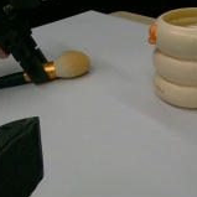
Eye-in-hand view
Camera distance of the ringed holder at (196,55), in centimeters? 27.1
Camera distance of the brush at (51,68), in centimeters? 42.0
Camera distance of point (9,114), in centimeters? 36.6
Camera distance of point (68,130), in centimeters? 31.7
Camera distance of point (160,57), in centimeters? 30.5
Camera distance of point (122,186), in centimeters? 23.6
Q: distance between the ringed holder at (196,55) and the brush at (51,68), in centimeters? 22.6
